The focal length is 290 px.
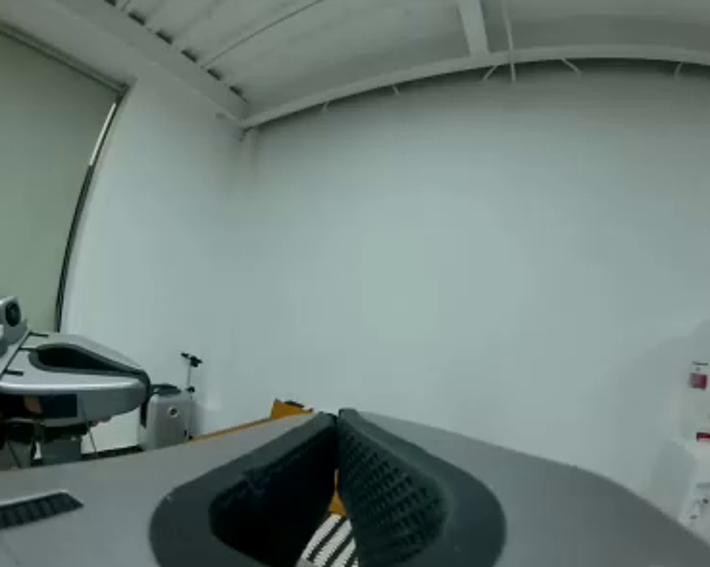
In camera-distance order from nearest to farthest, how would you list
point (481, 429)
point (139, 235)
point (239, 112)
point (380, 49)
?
point (481, 429)
point (380, 49)
point (139, 235)
point (239, 112)

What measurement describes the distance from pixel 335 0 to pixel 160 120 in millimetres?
1574

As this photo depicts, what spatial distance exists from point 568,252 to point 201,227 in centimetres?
238.3

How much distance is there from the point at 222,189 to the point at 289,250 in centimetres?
98.7

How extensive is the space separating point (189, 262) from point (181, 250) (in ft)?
0.361

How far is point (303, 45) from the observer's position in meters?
1.539

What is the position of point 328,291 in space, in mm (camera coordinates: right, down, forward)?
(-141, 41, 1518)

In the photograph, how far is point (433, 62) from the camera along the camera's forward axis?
123.7 centimetres

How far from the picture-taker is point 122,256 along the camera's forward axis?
1.666m

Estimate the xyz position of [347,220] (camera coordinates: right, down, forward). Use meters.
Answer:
(-0.038, -0.331, 1.491)

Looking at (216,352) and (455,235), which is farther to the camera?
(216,352)

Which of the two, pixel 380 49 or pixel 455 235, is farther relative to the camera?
pixel 380 49

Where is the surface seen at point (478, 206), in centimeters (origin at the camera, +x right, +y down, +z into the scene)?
(52.1, -31.8, 115.8)

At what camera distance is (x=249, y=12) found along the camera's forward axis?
1.398m

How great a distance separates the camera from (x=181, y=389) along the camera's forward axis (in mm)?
1995

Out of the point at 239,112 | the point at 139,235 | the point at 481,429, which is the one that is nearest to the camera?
the point at 481,429

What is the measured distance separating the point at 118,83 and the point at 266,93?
46.48 inches

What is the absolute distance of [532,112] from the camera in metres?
1.035

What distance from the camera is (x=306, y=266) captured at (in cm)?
160.6

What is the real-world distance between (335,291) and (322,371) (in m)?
0.433

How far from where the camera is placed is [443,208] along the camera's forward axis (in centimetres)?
123.5

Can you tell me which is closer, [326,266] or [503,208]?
[503,208]

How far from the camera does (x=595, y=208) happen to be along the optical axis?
907 mm
